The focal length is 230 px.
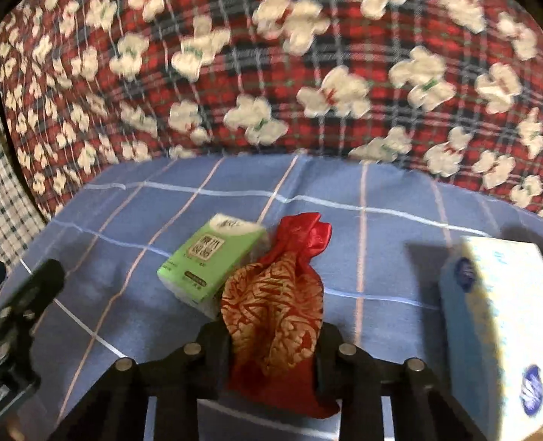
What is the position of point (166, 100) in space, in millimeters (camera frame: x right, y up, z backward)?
(-139, 165, -261)

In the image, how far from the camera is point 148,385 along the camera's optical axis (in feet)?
0.186

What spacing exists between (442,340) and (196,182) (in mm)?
286

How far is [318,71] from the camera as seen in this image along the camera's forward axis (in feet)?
0.663

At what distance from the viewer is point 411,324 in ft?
0.394

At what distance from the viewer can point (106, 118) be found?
0.309 m

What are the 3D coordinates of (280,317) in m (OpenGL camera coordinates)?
(0.004, -0.039, -0.087)

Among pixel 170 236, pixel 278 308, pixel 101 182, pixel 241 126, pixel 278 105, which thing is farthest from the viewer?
pixel 101 182

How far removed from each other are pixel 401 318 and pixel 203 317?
130 mm

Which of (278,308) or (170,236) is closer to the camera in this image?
(278,308)

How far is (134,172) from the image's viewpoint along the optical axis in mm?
321

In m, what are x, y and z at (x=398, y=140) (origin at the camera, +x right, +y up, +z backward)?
(0.149, 0.099, -0.235)

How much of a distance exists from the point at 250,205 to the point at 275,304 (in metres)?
0.138

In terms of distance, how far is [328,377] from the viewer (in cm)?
6.3

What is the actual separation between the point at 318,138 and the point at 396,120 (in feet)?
0.320

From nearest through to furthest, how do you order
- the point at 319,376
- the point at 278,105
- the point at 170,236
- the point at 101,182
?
the point at 319,376, the point at 170,236, the point at 278,105, the point at 101,182

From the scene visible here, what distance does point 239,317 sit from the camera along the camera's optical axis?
92 mm

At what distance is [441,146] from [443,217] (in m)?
0.099

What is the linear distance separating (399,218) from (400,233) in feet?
0.069

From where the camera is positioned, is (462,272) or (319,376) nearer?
(319,376)

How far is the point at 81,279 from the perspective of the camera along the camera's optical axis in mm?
165

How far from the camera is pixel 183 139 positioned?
31.4 centimetres

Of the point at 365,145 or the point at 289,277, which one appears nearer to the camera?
the point at 289,277
